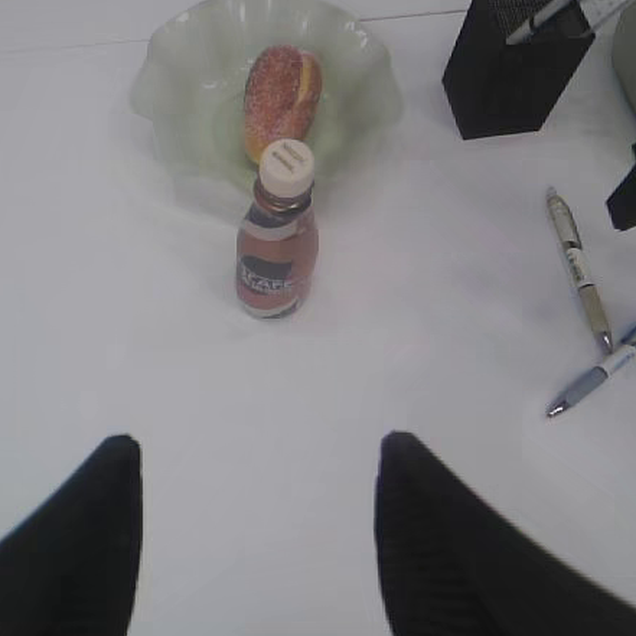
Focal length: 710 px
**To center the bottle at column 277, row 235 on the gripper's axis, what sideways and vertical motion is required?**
right: 1.6 cm; down: 5.2 cm

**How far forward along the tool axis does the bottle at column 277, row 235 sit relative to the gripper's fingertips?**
33.3 cm

